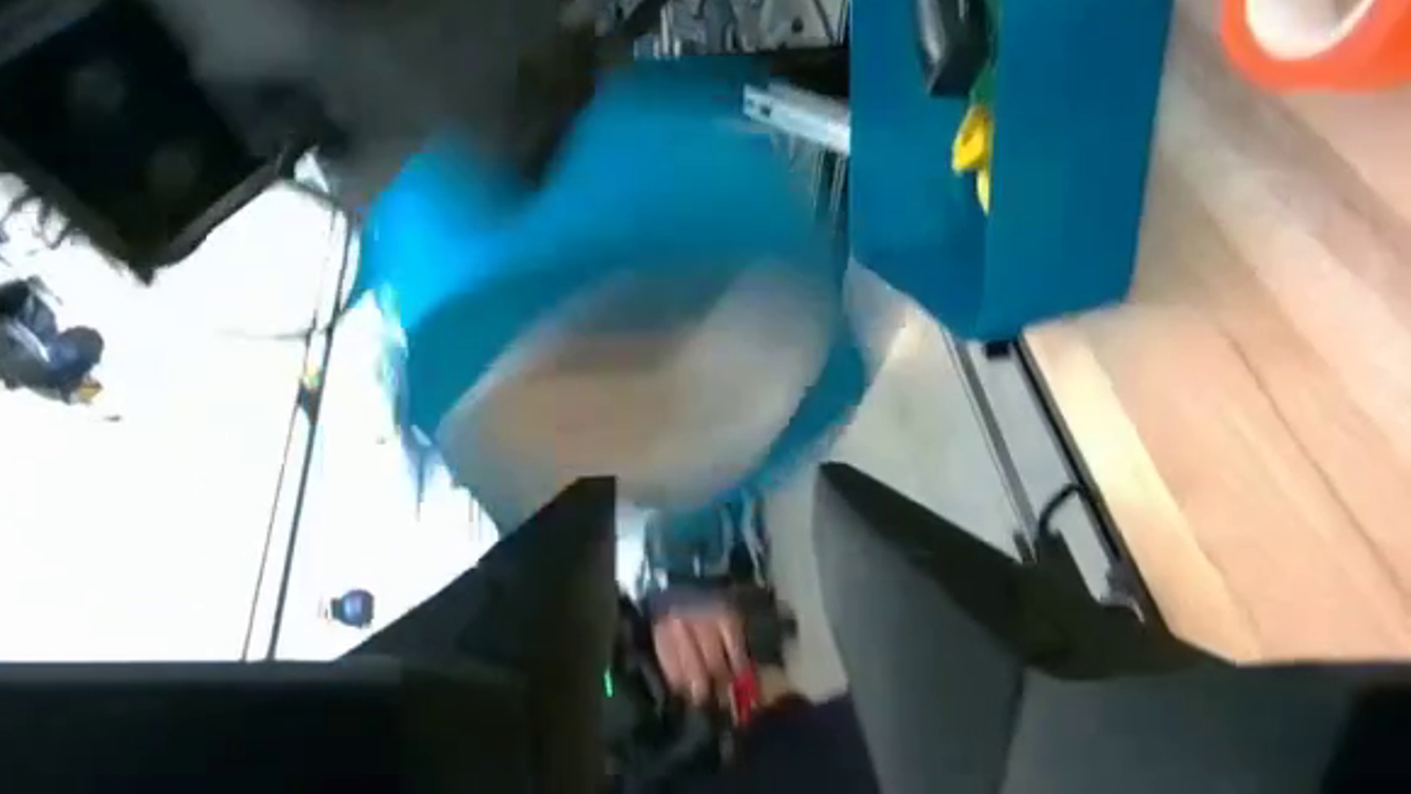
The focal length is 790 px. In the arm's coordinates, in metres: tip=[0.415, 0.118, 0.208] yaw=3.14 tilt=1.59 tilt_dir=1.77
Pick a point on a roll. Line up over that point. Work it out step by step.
Roll: at (1305, 42)
Where the gripper would land: right of the image
Gap right in the image ≈ -0.021 m
Gap up in the image ≈ -0.147 m
Image right, in the arm's axes = (cos(yaw), sin(yaw)) = (cos(3.14), sin(3.14)) = (-1.000, 0.002)
Image up, in the arm's axes = (-sin(yaw), cos(yaw)) = (-0.002, -1.000)
Move = gap right · image right + gap up · image up = -0.021 · (-1.000, 0.002) + (-0.147) · (-0.002, -1.000) = (0.021, 0.147) m
Goal = tip + move = (0.415, 0.118) + (0.021, 0.147) = (0.436, 0.265) m
Length of the move = √(0.021² + 0.147²) = 0.148 m
Lined up to begin with (within 0.02 m)? 0.148 ≥ 0.02, so no
